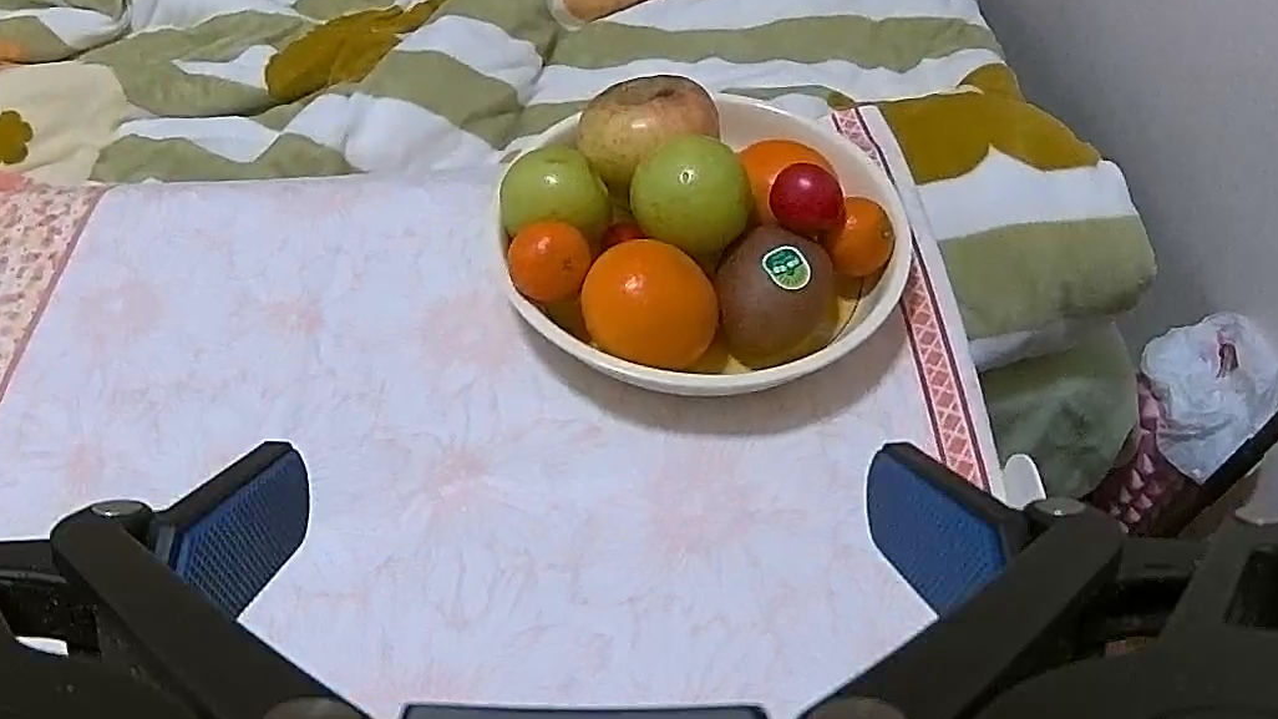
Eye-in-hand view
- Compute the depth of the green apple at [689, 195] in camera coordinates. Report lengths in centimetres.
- ~40.2 centimetres
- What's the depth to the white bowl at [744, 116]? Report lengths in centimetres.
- ~50.1 centimetres
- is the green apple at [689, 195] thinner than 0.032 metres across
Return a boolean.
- false
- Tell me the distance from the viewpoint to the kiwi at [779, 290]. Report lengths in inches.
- ~15.3 inches
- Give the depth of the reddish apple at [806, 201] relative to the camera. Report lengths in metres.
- ~0.405 metres
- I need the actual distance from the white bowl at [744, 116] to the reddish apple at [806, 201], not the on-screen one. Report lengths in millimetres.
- ~109 millimetres
